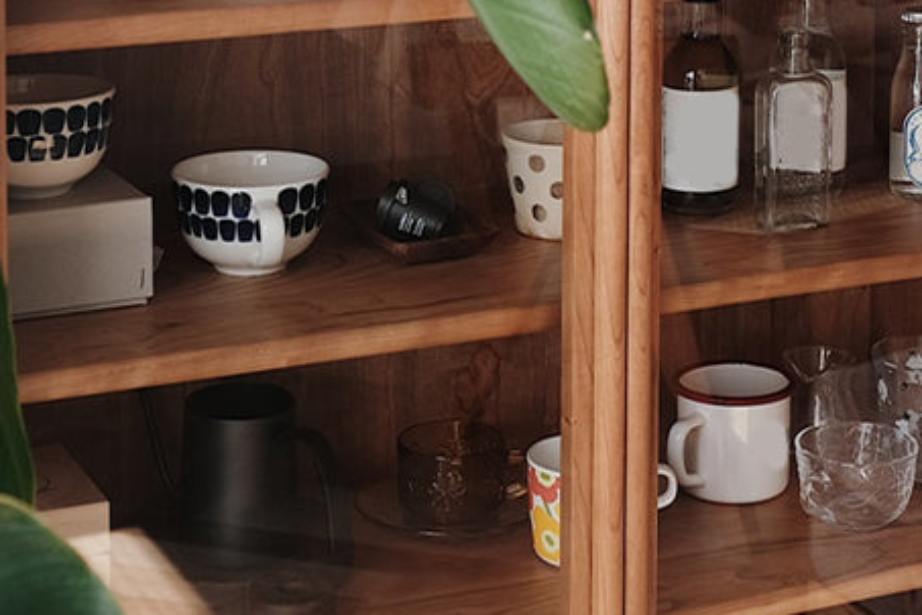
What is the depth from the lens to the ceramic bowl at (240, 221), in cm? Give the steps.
Opposite edges: (173, 198), (326, 198)
Actual size across the line of sight ≈ 11.3 cm
Apparent size = 326 - 173 = 153 px
Focal length ≈ 3970 px
Distance from the camera = focal length * actual size / apparent size = 3970 * 11.3 / 153 = 293.2 cm
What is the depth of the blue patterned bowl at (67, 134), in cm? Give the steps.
Opposite edges: (57, 73), (57, 193)
Actual size across the line of sight ≈ 8.6 cm
Apparent size = 193 - 73 = 120 px
Distance from the camera = focal length * actual size / apparent size = 3970 * 8.6 / 120 = 284.5 cm
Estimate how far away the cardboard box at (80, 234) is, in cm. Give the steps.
Opposite edges: (101, 168), (101, 310)
Actual size across the line of sight ≈ 10.4 cm
Apparent size = 310 - 168 = 142 px
Distance from the camera = focal length * actual size / apparent size = 3970 * 10.4 / 142 = 290.8 cm
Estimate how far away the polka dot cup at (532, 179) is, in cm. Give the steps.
Opposite edges: (534, 117), (533, 239)
Actual size across the line of sight ≈ 9.2 cm
Apparent size = sqrt((534 - 533)^2 + (239 - 117)^2) = 122 px
Distance from the camera = focal length * actual size / apparent size = 3970 * 9.2 / 122 = 299.4 cm
